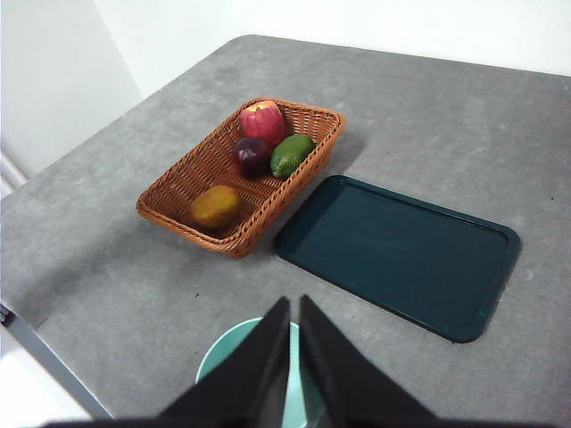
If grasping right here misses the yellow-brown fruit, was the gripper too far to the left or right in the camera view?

Right.

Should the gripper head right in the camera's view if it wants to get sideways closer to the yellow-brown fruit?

No.

